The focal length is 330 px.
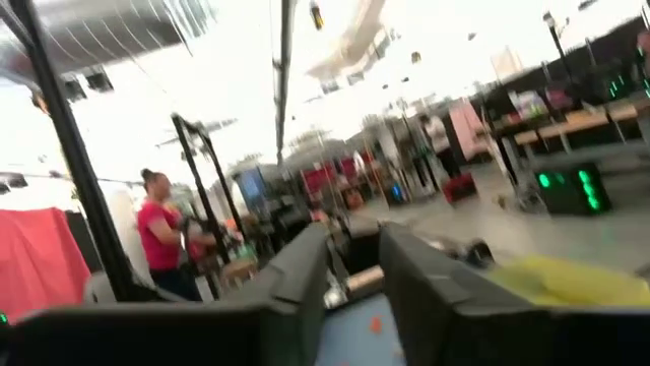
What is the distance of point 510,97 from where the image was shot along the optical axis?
368.5 centimetres

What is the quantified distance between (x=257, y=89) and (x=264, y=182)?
1.21 metres

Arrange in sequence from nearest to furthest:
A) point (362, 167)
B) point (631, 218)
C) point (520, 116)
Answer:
point (631, 218)
point (520, 116)
point (362, 167)

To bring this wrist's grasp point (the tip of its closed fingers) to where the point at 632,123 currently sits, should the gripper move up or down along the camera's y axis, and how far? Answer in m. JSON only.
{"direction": "up", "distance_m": 0.485}

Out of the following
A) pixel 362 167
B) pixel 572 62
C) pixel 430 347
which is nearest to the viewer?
pixel 430 347

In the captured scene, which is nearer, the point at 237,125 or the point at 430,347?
the point at 430,347

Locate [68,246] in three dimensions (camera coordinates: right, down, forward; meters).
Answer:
(-1.710, 0.431, 2.201)

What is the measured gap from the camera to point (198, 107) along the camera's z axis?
4.12 metres

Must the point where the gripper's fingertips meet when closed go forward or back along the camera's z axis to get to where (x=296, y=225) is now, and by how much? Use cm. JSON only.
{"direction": "forward", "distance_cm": 53.9}

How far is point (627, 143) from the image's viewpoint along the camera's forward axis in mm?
2628

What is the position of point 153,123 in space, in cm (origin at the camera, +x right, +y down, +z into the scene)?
(-196.6, -68.2, 382.4)

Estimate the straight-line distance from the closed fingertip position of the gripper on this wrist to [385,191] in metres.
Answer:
4.77

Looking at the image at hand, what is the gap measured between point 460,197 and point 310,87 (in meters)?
2.60

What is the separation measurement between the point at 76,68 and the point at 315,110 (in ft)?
9.38

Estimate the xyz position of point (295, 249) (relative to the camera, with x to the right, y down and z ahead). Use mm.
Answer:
(-7, 16, 81)

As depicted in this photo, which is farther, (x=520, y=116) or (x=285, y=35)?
(x=520, y=116)

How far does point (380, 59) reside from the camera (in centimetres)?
453.3

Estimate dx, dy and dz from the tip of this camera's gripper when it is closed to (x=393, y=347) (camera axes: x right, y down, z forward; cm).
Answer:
(10.0, 24.0, 40.7)

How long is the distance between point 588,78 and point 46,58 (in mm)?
3875

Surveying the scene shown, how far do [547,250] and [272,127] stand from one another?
11.044ft

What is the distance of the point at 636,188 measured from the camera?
2.88m

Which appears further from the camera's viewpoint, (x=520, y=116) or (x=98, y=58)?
(x=520, y=116)

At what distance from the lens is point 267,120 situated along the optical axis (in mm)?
4476

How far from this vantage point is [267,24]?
3149 millimetres

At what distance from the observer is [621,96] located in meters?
2.82

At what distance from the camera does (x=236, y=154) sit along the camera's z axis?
14.449ft

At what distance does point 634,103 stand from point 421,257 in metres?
3.38
